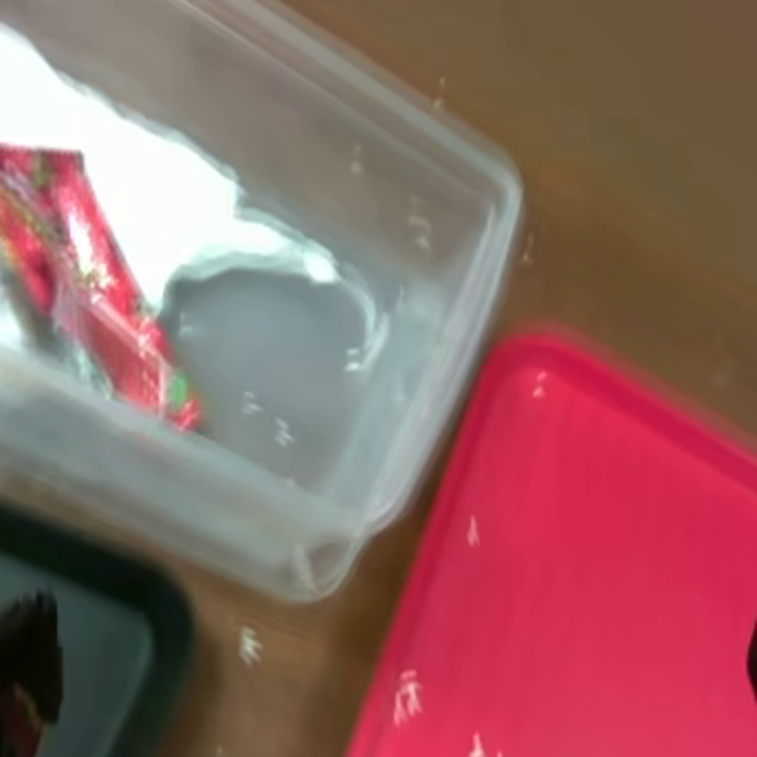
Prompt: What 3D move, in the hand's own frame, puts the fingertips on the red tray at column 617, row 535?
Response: Right by 10.8 centimetres, then down by 16.8 centimetres, then forward by 23.0 centimetres

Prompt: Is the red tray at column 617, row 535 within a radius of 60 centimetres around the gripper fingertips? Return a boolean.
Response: True

